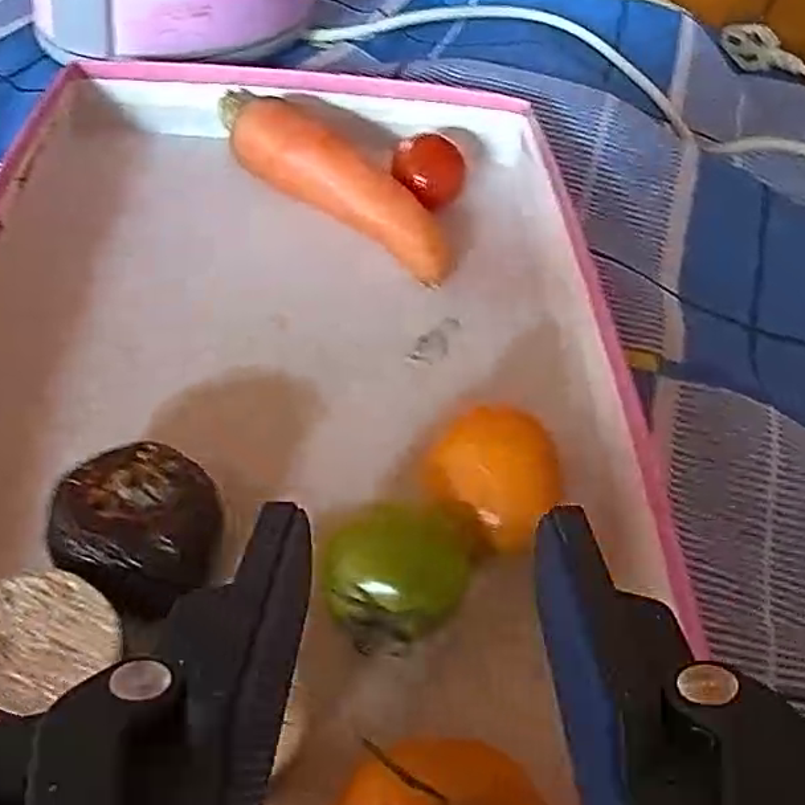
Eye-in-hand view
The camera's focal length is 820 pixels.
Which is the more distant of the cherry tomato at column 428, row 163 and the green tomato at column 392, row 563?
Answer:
cherry tomato
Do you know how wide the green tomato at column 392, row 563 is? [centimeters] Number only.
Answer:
3.3
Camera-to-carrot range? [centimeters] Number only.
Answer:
28.0
